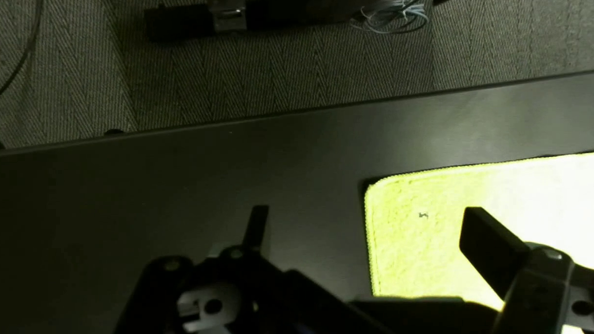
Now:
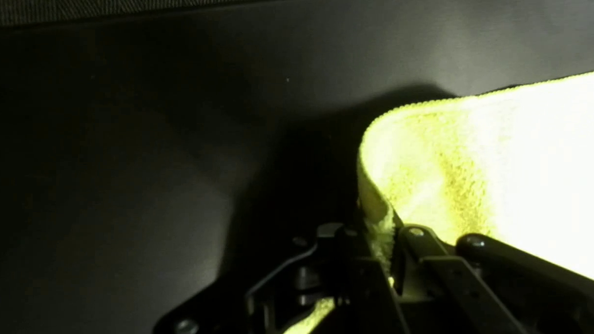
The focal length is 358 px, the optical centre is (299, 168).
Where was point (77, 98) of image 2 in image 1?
[332, 149]
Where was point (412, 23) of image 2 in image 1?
[530, 105]
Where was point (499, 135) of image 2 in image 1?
[592, 178]
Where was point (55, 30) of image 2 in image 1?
[330, 111]
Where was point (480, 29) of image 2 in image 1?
[575, 108]
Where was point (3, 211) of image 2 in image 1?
[276, 216]
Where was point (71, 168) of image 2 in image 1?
[319, 191]
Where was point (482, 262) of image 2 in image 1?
on the gripper
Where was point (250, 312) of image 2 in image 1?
on the gripper
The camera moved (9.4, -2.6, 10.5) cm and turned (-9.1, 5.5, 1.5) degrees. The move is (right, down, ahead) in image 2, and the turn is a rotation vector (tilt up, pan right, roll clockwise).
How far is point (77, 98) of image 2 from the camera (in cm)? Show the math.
Same point in image 1: (332, 149)
Lens distortion: small
With the camera's turn undone = (332, 149) rotated by (9.1, -5.5, -1.5) degrees = (297, 91)
Parallax in x = 297 - 77 = 220 px
Pixels from centre = 297 - 299 = -2 px
Depth = (focal length * move right - pixels from centre * move ahead) / parallax = (358 * 9.4 - (-2) * 10.5) / 220 = (3365.2 - (-21)) / 220 = 3386.2 / 220 = 15.4 cm
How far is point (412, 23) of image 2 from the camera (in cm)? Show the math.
Same point in image 1: (530, 105)
Lens distortion: small
With the camera's turn undone = (530, 105) rotated by (9.1, -5.5, -1.5) degrees = (490, 44)
Parallax in x = 490 - 412 = 78 px
Pixels from centre = 490 - 299 = 191 px
Depth = (focal length * move right - pixels from centre * move ahead) / parallax = (358 * 9.4 - 191 * 10.5) / 78 = (3365.2 - 2005.5) / 78 = 1359.7 / 78 = 17.4 cm
